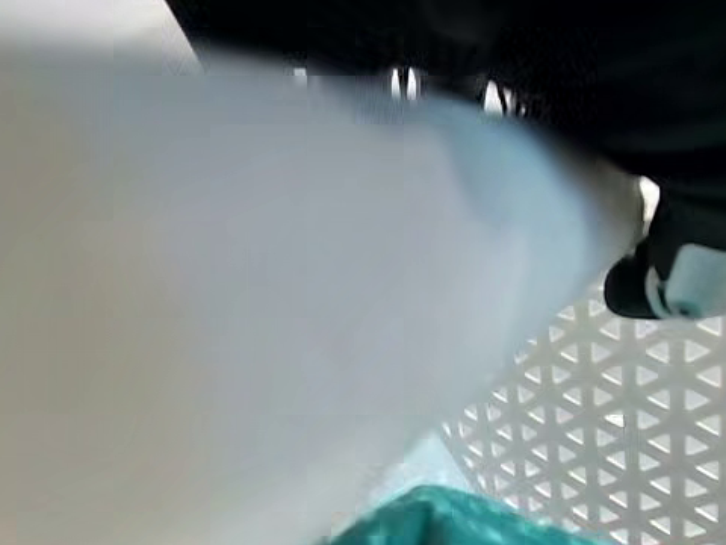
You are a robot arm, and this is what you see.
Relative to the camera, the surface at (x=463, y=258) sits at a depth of 7 cm.
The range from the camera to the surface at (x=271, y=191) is 6 cm.
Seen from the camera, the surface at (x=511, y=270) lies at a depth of 8 cm.
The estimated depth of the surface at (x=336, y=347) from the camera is 7 cm.
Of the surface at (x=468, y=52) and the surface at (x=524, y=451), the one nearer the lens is the surface at (x=468, y=52).
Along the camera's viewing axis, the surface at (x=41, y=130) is 6 cm out.
